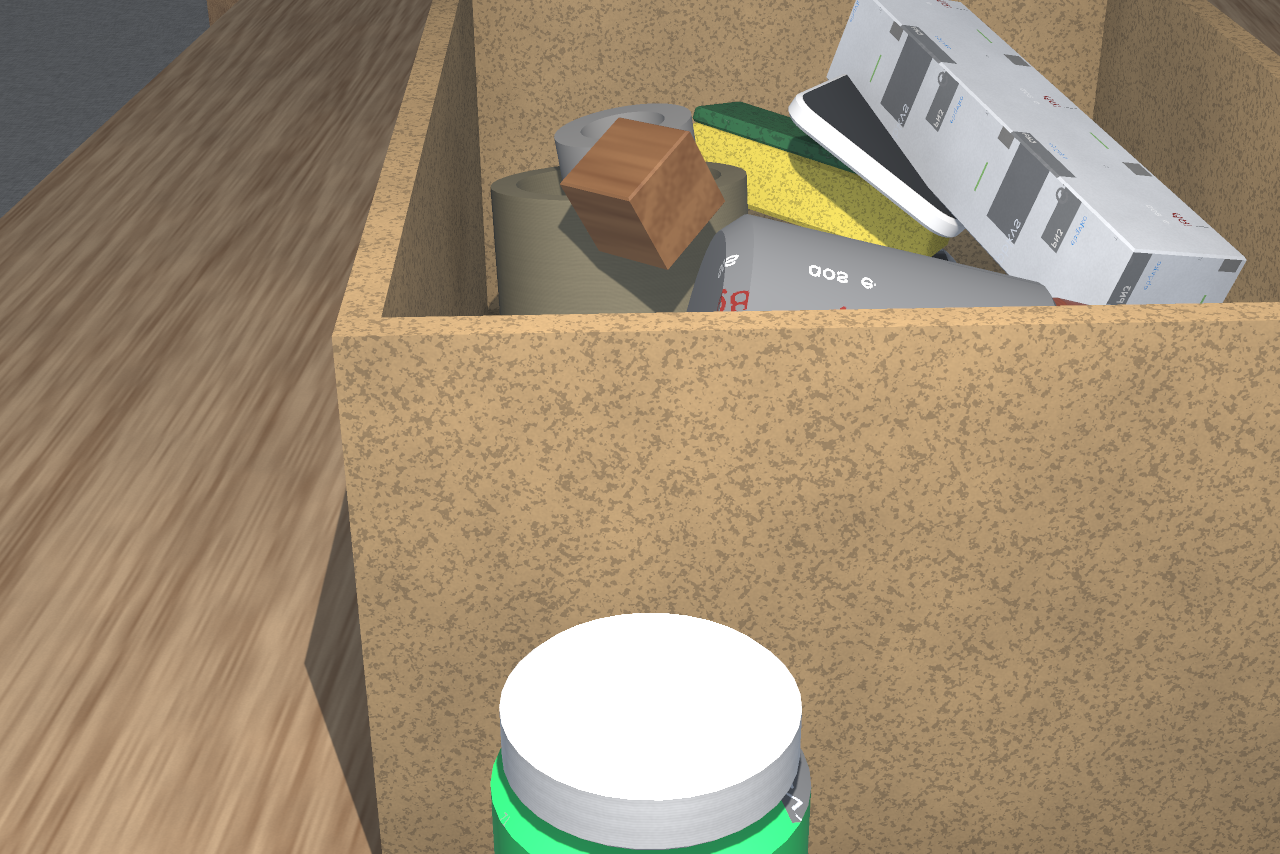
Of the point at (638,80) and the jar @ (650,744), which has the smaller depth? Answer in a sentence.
The jar @ (650,744) sits closer.
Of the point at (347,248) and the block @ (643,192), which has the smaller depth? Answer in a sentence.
The block @ (643,192) sits closer.
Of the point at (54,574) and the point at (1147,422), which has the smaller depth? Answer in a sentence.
The point at (1147,422) sits closer.
